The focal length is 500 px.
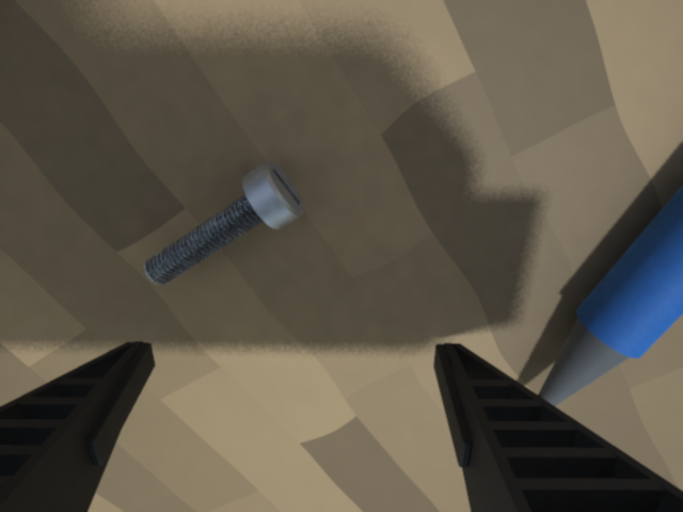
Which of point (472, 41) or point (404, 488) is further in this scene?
point (404, 488)

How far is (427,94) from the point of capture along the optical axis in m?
0.09

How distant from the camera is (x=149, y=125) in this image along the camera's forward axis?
0.09 m

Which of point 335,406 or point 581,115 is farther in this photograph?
point 335,406

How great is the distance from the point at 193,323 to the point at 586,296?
85 millimetres

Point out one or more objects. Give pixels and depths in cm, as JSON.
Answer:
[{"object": "bolt", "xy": [260, 202], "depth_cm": 8.5}]

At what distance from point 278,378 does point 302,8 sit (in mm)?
79

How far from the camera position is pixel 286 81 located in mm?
86

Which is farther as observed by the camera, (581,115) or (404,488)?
(404,488)

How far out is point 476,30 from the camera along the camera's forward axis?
82 millimetres

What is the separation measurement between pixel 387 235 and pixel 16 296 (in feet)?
0.26

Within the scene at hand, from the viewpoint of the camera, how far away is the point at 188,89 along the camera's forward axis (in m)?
0.09

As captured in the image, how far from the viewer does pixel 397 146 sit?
0.09 meters

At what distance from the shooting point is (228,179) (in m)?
0.10

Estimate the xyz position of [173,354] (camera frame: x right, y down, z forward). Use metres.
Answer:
(-0.039, 0.023, 0.115)

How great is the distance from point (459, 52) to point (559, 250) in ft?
0.14

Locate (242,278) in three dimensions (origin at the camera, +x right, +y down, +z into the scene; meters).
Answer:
(-0.021, 0.005, 0.105)

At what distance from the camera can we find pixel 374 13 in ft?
0.27
